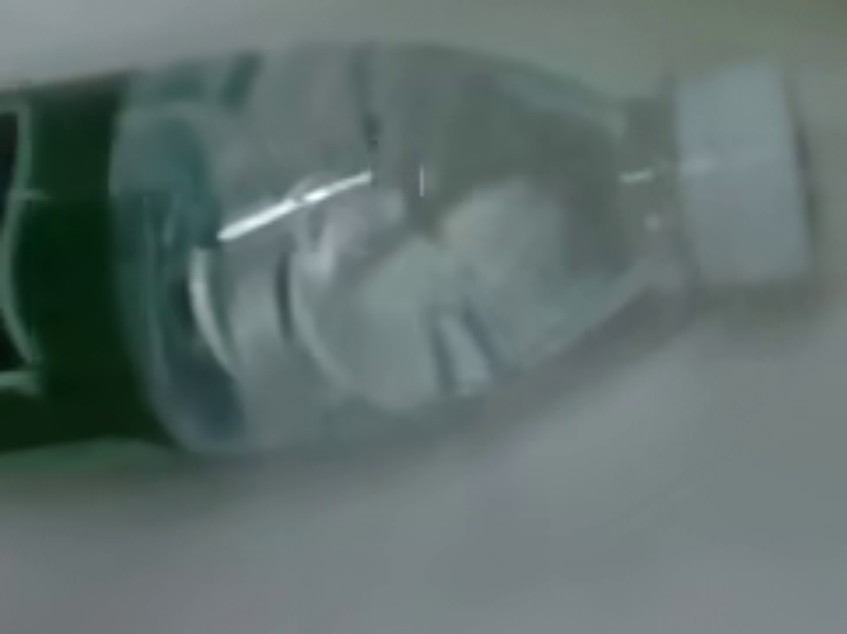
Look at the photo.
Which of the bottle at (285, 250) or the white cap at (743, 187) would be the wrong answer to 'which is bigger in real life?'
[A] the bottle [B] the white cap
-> B
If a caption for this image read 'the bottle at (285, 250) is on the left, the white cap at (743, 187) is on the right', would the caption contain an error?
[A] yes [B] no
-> B
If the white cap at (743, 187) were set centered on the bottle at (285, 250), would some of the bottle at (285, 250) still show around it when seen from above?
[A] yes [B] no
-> A
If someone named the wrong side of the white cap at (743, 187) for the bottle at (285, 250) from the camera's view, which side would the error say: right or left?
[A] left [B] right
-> B
